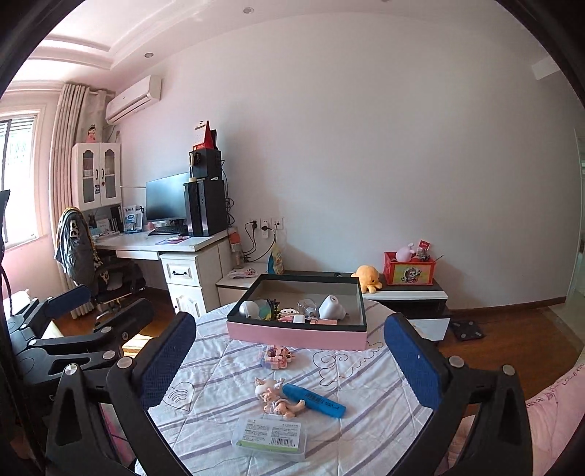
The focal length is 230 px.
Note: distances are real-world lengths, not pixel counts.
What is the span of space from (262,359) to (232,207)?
4.761 ft

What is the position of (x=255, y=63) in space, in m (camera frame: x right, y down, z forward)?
(-0.262, -1.496, 1.327)

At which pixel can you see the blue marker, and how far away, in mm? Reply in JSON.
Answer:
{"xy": [316, 399], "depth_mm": 278}

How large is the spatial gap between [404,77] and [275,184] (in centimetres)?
131.3

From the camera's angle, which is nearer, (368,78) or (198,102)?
(368,78)

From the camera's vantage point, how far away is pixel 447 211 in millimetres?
1306

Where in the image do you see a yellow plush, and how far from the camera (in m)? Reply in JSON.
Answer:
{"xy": [368, 276], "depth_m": 1.272}

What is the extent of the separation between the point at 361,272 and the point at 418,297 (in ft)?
1.278

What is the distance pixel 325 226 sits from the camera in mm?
1544

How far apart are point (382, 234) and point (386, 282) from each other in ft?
1.100

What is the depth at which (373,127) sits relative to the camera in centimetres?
129.7

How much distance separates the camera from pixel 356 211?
1.471 meters

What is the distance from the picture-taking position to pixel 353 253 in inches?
60.99

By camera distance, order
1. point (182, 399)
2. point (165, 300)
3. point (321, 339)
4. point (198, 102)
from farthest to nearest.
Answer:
point (165, 300) > point (198, 102) > point (321, 339) > point (182, 399)

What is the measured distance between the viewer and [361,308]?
46.9 cm

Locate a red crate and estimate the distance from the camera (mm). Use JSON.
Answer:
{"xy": [410, 269], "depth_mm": 1276}

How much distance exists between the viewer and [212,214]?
1.433 metres

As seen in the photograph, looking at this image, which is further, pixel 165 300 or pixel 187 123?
pixel 165 300

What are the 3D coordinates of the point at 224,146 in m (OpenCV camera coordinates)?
(-0.493, -0.806, 1.560)

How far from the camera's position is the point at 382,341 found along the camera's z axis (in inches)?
16.06
